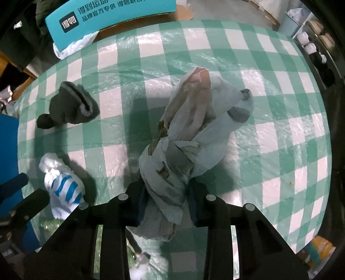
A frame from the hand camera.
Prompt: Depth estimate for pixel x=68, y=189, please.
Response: 10.1 centimeters

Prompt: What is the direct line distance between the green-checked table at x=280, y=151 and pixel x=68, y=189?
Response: 24.4 centimeters

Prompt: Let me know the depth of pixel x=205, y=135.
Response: 7.9 centimeters

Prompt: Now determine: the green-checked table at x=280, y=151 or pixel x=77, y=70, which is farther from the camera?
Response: pixel x=77, y=70

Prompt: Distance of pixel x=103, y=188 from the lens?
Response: 13.8 centimeters

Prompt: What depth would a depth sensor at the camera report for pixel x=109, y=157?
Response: 14.1 centimeters

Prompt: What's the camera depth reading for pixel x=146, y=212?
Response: 9.2 centimeters

